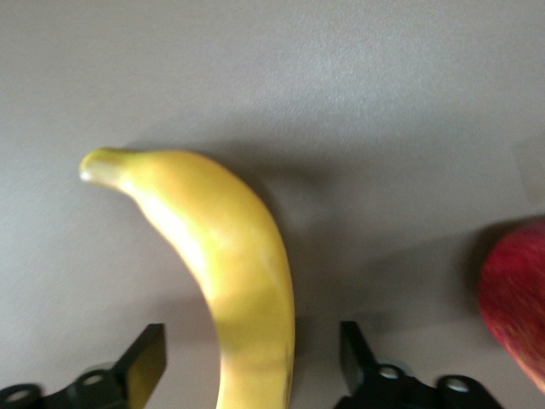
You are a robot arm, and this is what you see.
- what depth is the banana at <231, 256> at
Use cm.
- Its depth is about 12.7 centimetres.
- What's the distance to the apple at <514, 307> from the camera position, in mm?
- I'd say 120 millimetres.
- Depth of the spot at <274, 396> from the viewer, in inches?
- I'd say 5.5 inches.
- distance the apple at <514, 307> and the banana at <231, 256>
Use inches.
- I get 4.2 inches.
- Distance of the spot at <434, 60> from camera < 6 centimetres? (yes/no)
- No.
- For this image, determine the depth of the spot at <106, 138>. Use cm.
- About 15.1 centimetres.
